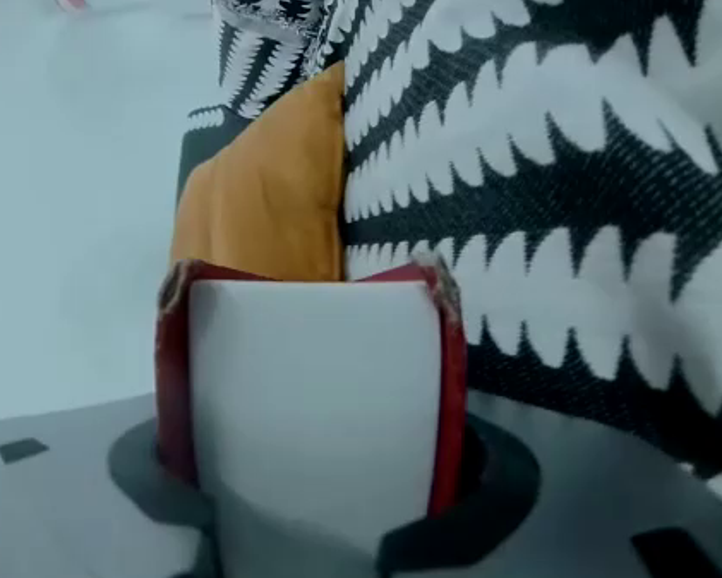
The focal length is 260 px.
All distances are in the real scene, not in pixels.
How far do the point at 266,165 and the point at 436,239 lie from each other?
162 mm

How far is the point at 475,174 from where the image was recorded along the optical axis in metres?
0.10

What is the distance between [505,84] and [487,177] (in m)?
0.04

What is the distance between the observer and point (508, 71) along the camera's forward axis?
0.07 meters

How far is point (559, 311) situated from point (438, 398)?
4.6 cm

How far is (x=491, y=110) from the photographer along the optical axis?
0.270 ft

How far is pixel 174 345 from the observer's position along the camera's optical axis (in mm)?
60

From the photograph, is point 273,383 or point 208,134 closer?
point 273,383

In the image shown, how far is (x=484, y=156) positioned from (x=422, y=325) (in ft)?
0.23

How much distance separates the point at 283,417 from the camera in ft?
0.22

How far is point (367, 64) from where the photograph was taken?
15.7 centimetres

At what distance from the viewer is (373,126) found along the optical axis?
0.533 feet

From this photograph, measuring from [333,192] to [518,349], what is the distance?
175 millimetres

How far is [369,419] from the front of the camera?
7.1 centimetres

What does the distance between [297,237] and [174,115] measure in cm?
59.8

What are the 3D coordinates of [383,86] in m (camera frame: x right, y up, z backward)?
(0.019, 0.134, -0.143)

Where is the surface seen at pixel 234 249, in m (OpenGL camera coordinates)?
(-0.116, 0.034, -0.217)

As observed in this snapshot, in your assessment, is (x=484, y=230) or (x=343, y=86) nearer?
(x=484, y=230)

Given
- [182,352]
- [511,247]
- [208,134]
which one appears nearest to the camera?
[182,352]

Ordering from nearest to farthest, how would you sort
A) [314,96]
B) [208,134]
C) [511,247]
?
1. [511,247]
2. [314,96]
3. [208,134]

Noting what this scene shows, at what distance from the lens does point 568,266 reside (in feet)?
0.23

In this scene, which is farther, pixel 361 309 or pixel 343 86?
pixel 343 86

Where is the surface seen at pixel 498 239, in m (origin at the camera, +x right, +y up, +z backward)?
(0.052, 0.017, -0.092)
